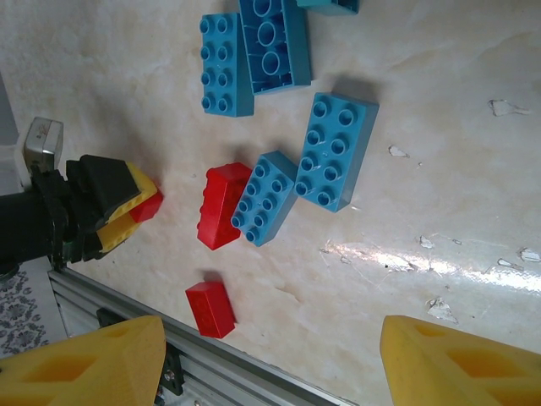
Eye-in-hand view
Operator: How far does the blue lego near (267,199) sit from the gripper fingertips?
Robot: 13.5 centimeters
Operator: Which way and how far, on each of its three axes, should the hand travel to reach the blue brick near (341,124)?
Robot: right: 3.7 centimeters / up: 3.5 centimeters / forward: 10.9 centimeters
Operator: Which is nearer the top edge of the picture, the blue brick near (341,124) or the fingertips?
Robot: the blue brick near (341,124)
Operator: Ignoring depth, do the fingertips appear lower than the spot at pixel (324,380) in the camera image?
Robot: no
